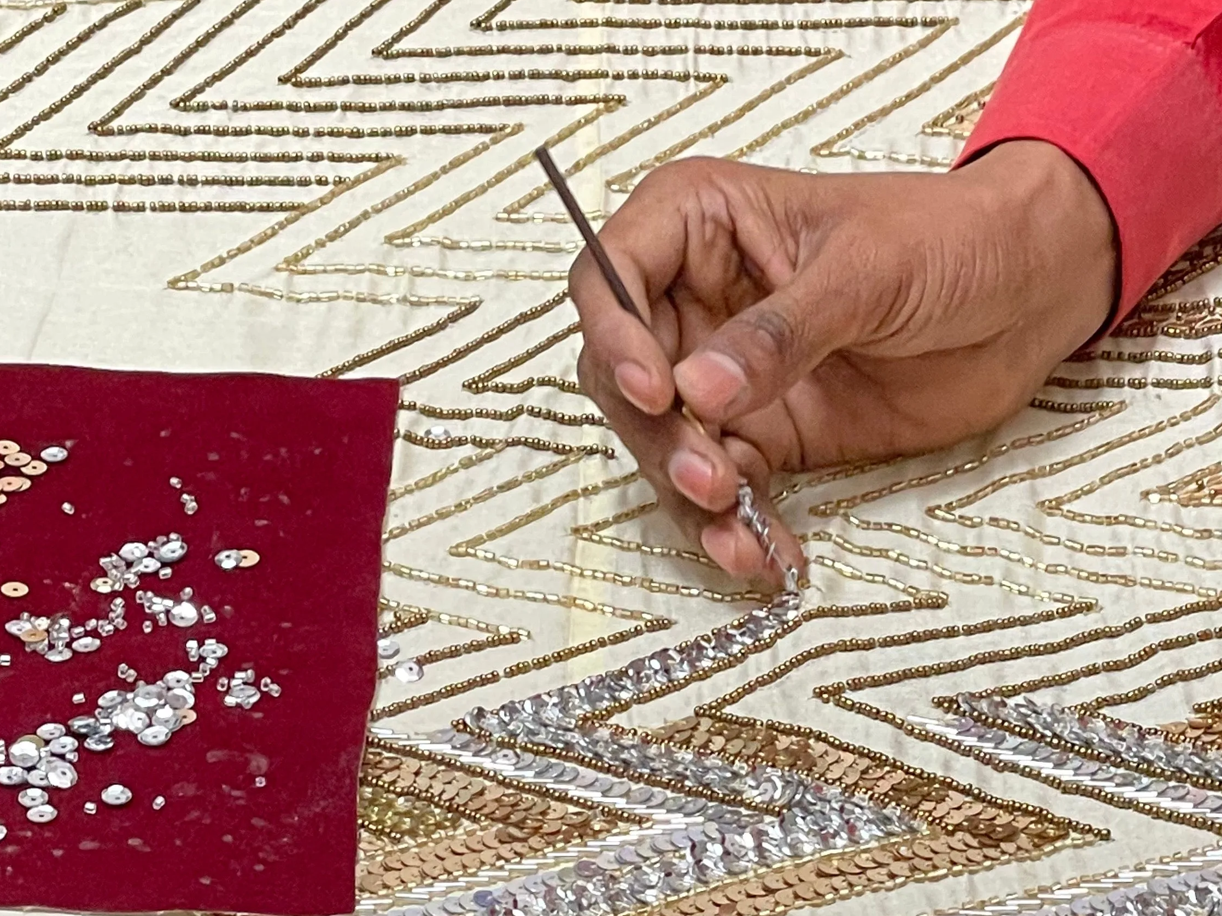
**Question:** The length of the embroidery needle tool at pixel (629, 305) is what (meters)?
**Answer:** Estimated 0.105 meters.

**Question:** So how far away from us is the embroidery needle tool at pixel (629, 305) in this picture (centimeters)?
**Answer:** I'd say 65.7 centimeters.

